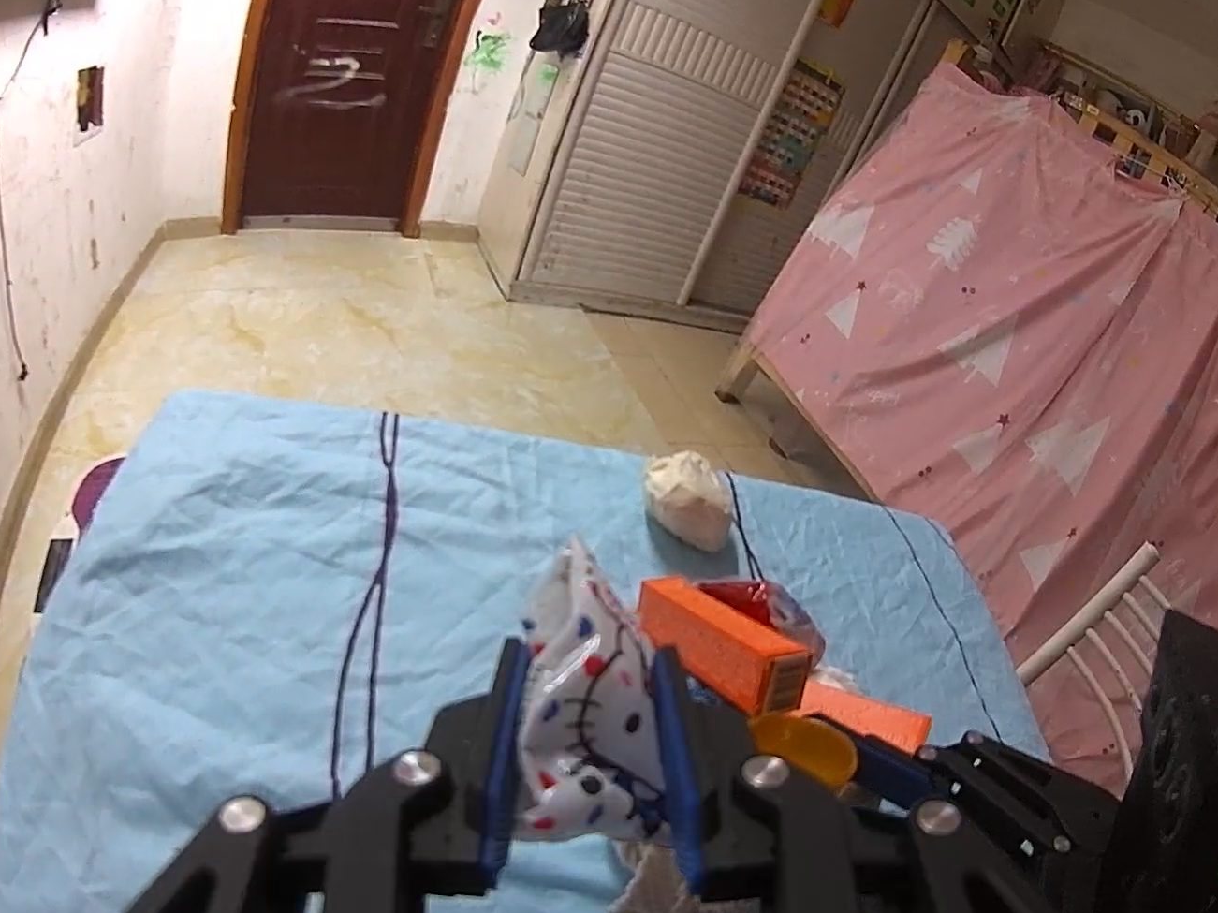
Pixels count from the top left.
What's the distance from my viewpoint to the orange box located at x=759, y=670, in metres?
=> 0.188 metres
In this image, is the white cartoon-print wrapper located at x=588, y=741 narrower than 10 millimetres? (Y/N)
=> N
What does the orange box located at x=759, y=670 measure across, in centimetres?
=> 3.0 centimetres
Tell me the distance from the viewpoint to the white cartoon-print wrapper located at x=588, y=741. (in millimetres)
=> 99 millimetres
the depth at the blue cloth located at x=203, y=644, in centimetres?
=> 18.5 centimetres
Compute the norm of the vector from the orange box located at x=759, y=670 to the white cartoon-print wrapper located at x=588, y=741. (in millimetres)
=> 107 millimetres
